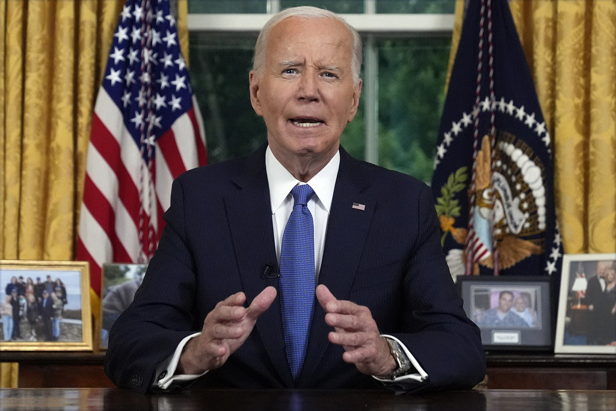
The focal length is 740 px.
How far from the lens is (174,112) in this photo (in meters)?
3.40

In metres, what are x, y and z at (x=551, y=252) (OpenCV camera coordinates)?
(1.05, 0.20, 3.18)

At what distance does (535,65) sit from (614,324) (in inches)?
47.1

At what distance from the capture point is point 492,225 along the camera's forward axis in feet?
10.6

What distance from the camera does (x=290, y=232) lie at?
69.9 inches

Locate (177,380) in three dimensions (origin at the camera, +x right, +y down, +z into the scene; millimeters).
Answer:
(-260, 350, 1474)

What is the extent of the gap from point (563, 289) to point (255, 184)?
62.2 inches

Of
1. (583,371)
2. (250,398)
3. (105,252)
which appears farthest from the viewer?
(105,252)

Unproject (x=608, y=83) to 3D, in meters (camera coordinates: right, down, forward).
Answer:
(1.32, -0.54, 3.25)

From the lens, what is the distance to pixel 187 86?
3.41 m

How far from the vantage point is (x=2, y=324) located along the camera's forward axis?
2.88 metres

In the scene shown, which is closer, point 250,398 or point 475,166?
point 250,398

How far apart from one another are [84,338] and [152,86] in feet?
3.95

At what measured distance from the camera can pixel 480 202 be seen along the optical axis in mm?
3229

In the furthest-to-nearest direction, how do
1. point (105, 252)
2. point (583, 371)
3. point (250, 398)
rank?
point (105, 252), point (583, 371), point (250, 398)

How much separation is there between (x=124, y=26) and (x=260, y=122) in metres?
0.83

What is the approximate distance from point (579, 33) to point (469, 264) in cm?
114

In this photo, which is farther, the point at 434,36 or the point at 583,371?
the point at 434,36

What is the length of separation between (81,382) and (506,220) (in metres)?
1.89

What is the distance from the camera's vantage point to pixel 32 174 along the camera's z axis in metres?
3.35

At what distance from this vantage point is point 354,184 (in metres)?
1.92

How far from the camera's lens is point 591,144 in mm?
3242
